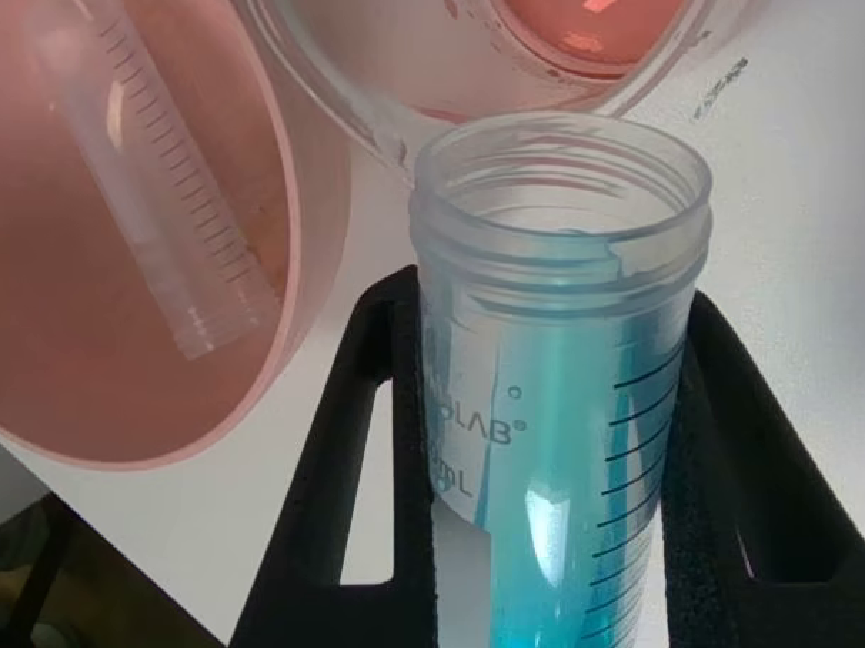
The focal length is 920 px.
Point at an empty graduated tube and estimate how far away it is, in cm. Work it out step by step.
Position in the image: (153, 189)
Edge pixels: (92, 172), (184, 124)
Apparent size = √((184 - 92)² + (172 - 124)²) = 104 px
Actual size ≈ 2.8 cm
Distance from the camera = focal length · actual size / apparent size = 920 · 2.8 / 104 = 24.8 cm
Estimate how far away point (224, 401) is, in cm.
24.6
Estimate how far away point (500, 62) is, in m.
0.249
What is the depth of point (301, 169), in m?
0.197
